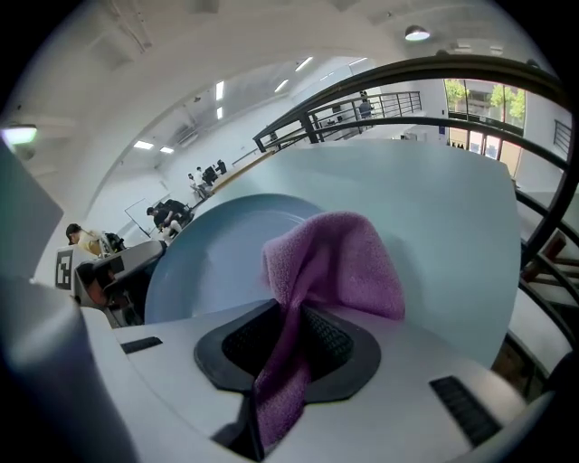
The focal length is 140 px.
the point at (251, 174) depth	0.8 metres
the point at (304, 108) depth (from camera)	0.8 metres
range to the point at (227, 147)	5.4 metres
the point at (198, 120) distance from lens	4.3 metres
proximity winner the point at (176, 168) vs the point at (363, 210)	The point at (363, 210)
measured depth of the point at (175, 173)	4.6 metres
